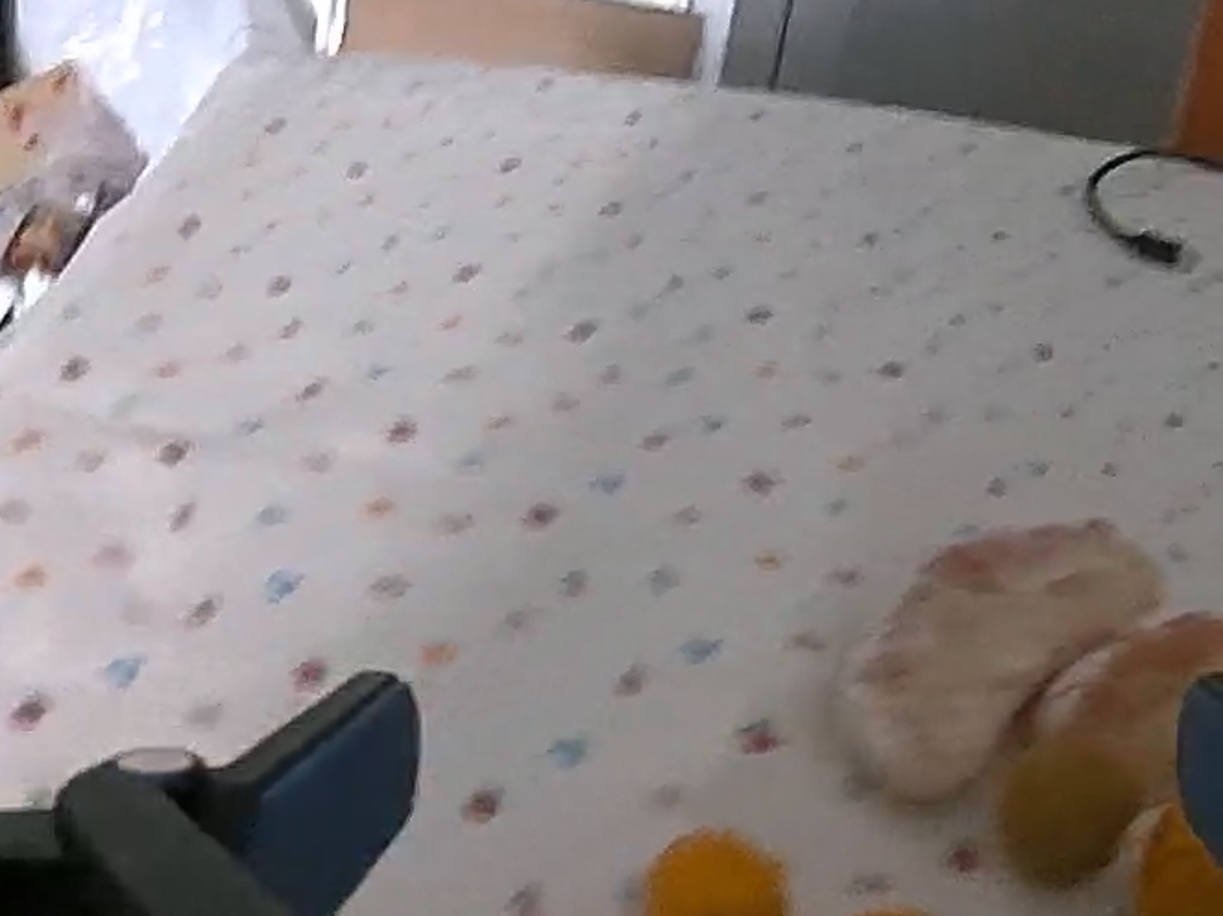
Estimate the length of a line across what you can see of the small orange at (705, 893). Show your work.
Physical size ≈ 2.3 cm
Edge pixels: (643, 893), (784, 893)
Size in the image = 784 - 643 = 141 px
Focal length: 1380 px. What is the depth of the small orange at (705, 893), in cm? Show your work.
Depth = focal length × physical size / size in the image = 1380 × 2.3 / 141 = 22.5 cm
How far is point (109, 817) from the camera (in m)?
0.084
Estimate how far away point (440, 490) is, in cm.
31.3
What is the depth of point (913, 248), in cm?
47.7
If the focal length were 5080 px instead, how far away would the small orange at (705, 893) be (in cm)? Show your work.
Depth = focal length × physical size / size in the image = 5080 × 2.3 / 141 = 82.9 cm
